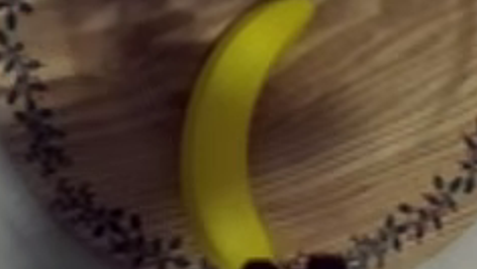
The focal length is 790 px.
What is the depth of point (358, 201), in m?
0.393
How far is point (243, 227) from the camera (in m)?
0.356
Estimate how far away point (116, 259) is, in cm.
37.7
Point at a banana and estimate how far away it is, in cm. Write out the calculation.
Pixel: (251, 47)
Edges: (218, 263), (258, 8)
Apparent size = √((258 − 218)² + (263 − 8)²) = 258 px
Real size ≈ 12.0 cm
Distance from the camera = focal length × real size ÷ apparent size = 790 × 12.0 ÷ 258 = 36.7 cm
